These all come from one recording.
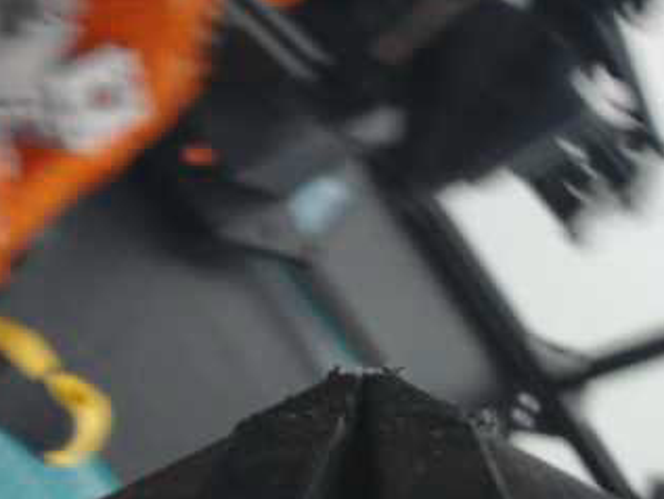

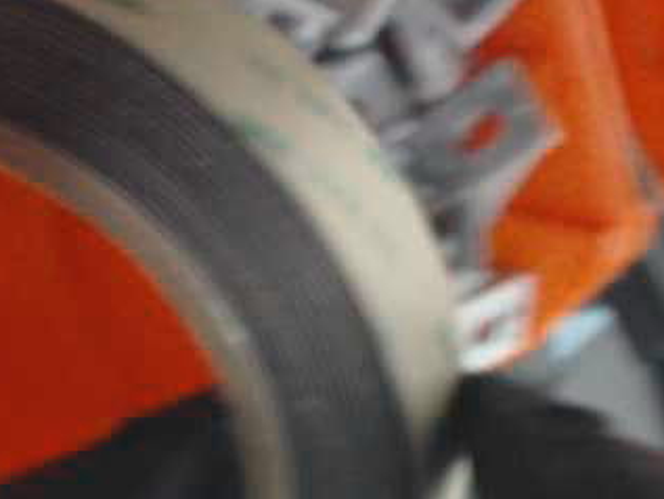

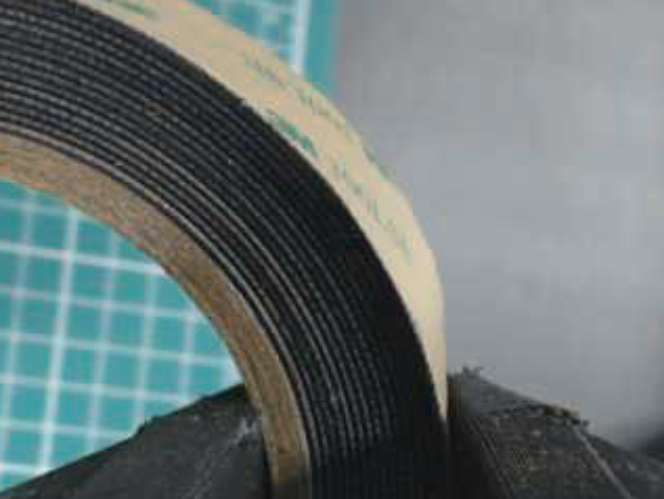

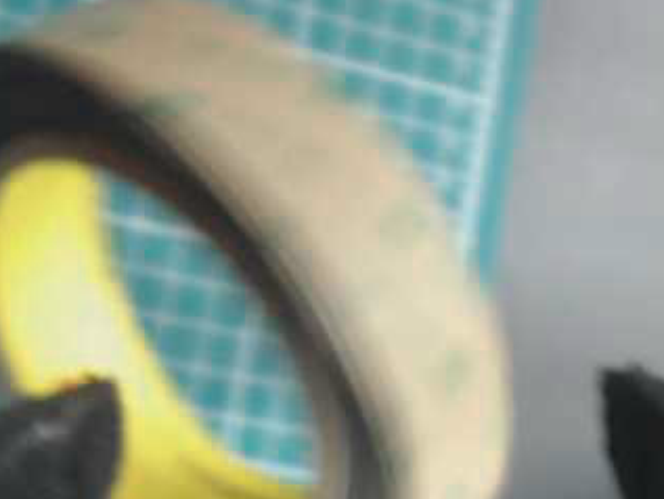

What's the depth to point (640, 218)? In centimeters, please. Roughly 34.5 cm
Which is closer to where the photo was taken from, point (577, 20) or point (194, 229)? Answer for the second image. Point (194, 229)
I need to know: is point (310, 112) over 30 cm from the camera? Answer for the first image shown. Yes
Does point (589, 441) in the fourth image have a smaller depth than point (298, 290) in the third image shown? No
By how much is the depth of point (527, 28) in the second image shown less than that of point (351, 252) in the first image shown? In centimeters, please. 61.5 cm
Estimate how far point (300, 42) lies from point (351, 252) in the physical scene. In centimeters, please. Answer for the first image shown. Roughly 48.2 cm
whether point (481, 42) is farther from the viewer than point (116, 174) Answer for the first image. No
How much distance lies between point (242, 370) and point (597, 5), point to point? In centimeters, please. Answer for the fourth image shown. Roughly 13.4 cm
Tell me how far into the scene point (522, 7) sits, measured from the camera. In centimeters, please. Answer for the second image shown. Roughly 26.7 cm
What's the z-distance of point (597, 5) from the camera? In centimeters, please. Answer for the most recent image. Roughly 34.8 cm
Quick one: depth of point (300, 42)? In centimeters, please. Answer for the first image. Roughly 40.6 cm
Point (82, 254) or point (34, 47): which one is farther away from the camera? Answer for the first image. Point (82, 254)
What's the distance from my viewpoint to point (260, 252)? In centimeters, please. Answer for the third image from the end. Roughly 12.9 cm
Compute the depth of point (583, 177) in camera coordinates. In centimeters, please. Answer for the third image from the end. Roughly 27.7 cm
